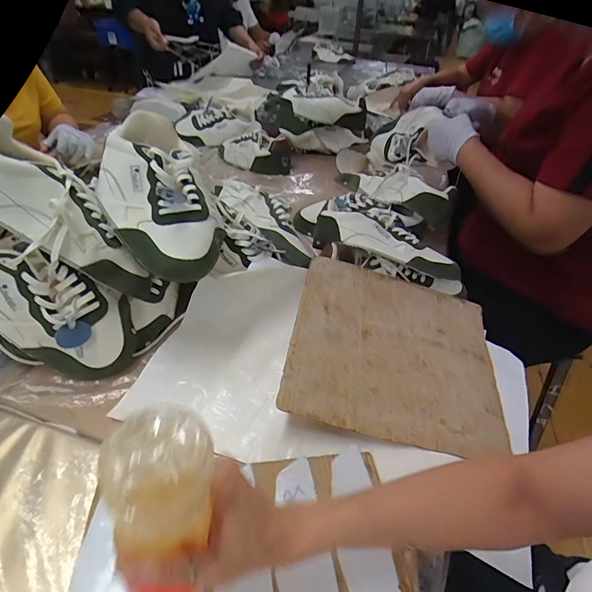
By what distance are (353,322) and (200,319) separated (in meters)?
0.216

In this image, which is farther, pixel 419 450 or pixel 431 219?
pixel 431 219

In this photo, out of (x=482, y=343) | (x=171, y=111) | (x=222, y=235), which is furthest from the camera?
(x=171, y=111)

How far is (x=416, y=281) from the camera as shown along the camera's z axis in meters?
0.664

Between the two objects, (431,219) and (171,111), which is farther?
(171,111)

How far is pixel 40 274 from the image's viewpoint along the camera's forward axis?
1.468 feet

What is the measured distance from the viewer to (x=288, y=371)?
491mm

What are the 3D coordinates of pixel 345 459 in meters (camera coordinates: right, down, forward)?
(0.054, 0.179, 0.444)

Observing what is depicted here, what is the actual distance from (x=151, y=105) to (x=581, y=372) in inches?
74.87

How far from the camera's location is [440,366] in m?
0.549

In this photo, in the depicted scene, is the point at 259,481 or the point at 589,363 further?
the point at 589,363

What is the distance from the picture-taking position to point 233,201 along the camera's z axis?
0.661m

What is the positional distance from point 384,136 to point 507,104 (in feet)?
1.777

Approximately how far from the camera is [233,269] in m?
0.586

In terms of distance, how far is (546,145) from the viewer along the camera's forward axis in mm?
694

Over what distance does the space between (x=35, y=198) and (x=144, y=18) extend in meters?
1.175

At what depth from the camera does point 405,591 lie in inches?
13.74

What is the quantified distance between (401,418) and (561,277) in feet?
1.712

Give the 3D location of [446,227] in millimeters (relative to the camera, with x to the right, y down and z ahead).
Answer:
(288, -132, 781)

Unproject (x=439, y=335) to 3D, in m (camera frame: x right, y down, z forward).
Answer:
(0.204, 0.056, 0.579)

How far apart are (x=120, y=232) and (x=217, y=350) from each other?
198 mm

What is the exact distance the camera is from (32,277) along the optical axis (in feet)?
1.452

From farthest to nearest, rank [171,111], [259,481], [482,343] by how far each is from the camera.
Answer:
1. [171,111]
2. [482,343]
3. [259,481]
